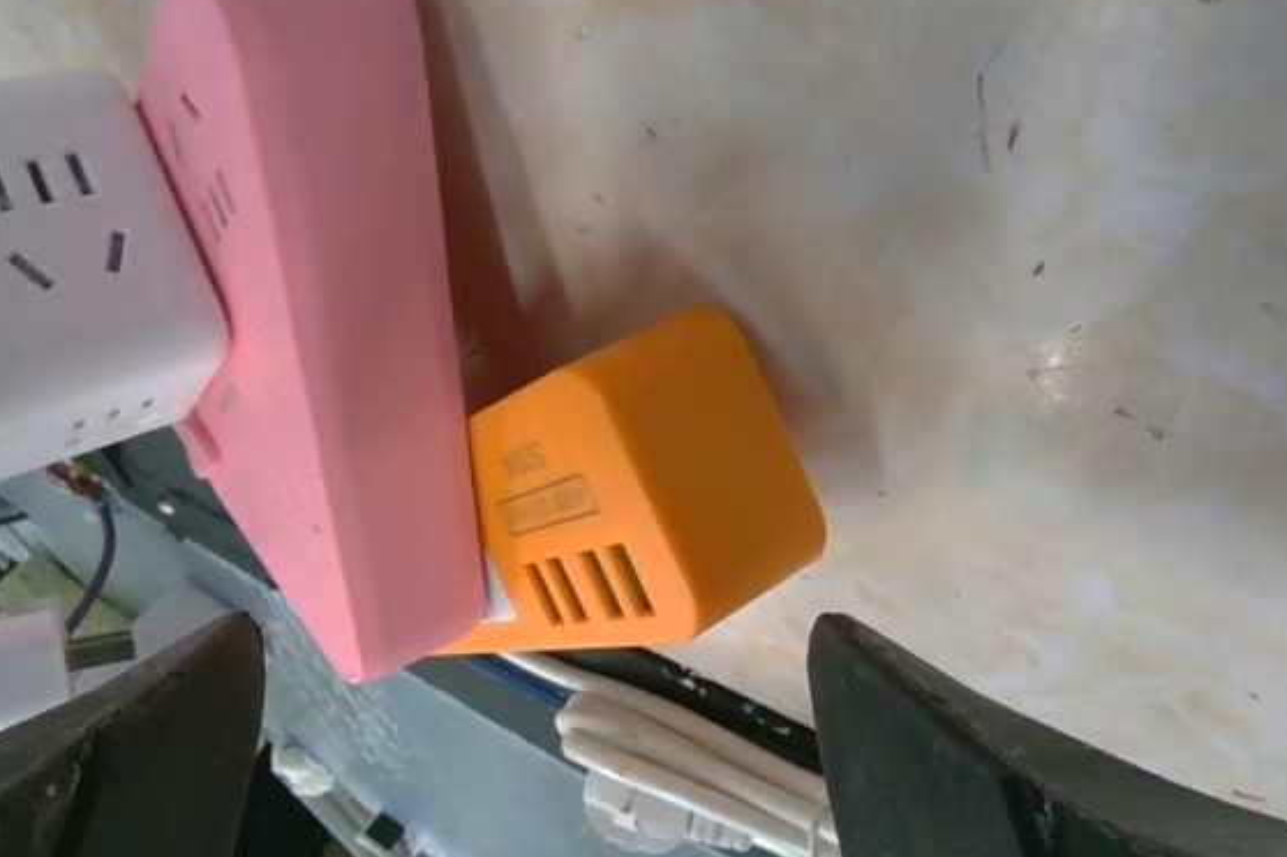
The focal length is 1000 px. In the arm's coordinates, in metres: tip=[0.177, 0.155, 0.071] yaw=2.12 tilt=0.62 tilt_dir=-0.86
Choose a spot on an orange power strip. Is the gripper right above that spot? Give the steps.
Orange power strip: pixel (648, 511)
Spot straight below the gripper: (621, 529)
Offset right in the picture: about 0.004 m
Offset up in the picture: about 0.007 m
Picture right, in the arm's axes = (cos(yaw), sin(yaw)) = (cos(2.12), sin(2.12)) = (-0.522, 0.853)
Picture up, in the arm's axes = (-sin(yaw), cos(yaw)) = (-0.853, -0.522)
Move = offset right * picture right + offset up * picture up = 0.004 * (-0.522, 0.853) + 0.007 * (-0.853, -0.522) = (-0.008, 0.000) m
New position = tip + move = (0.177, 0.155) + (-0.008, 0.000) = (0.169, 0.155) m
Distance to move = sqrt((-0.008)^2 + 0.000^2) = 0.008 m
Lined up (within 0.02 m)? 0.008 < 0.02, so yes
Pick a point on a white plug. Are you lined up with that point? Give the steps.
White plug: pixel (10, 296)
Spot straight below the gripper: (621, 529)
Offset right in the picture: about -0.097 m
Offset up in the picture: about 0.020 m
Picture right, in the arm's axes = (cos(yaw), sin(yaw)) = (cos(2.12), sin(2.12)) = (-0.522, 0.853)
Picture up, in the arm's axes = (-sin(yaw), cos(yaw)) = (-0.853, -0.522)
Move = offset right * picture right + offset up * picture up = -0.097 * (-0.522, 0.853) + 0.020 * (-0.853, -0.522) = (0.034, -0.093) m
New position = tip + move = (0.177, 0.155) + (0.034, -0.093) = (0.211, 0.062) m
Distance to move = sqrt(0.034^2 + (-0.093)^2) = 0.099 m
Lined up (within 0.02 m)? 0.099 >= 0.02, so no
